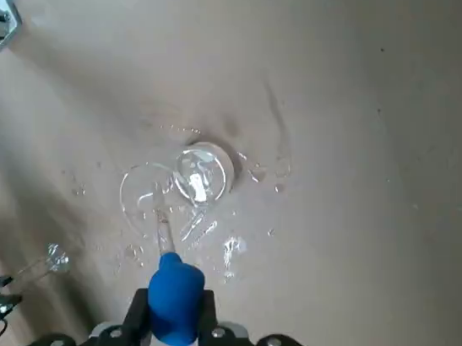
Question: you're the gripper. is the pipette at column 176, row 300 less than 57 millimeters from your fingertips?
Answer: Yes

